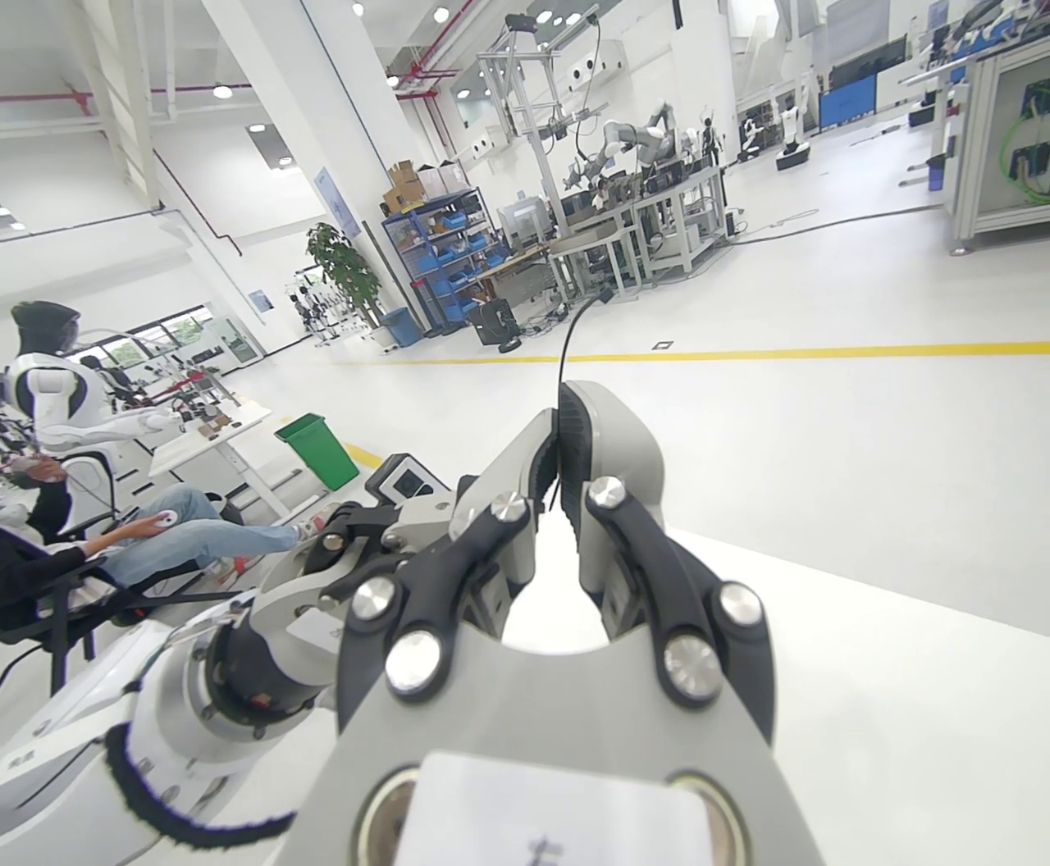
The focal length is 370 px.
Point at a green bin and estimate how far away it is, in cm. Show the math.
Location: (308, 434)
Endpoints: (294, 420), (351, 479)
Size in the image = √((351 − 294)² + (479 − 420)²) = 82 px
True size ≈ 53.2 cm
Distance = focal length × true size ÷ size in the image = 370 × 53.2 ÷ 82 = 240.0 cm
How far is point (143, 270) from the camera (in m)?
5.328
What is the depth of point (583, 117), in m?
3.850
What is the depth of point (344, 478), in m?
2.526
